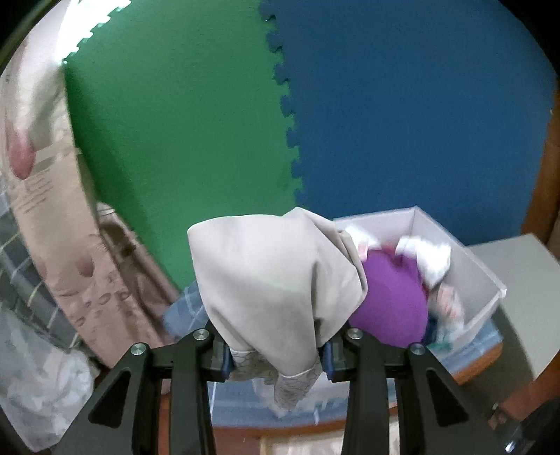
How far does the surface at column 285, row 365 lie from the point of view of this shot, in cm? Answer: ~8 centimetres.
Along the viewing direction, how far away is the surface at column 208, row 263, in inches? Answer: ~3 inches.
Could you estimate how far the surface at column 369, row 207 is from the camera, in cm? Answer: ~51 centimetres.
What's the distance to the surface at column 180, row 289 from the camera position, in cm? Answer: ~65 centimetres.
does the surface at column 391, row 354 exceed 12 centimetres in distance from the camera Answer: No.
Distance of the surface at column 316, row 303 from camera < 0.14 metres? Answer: Yes.
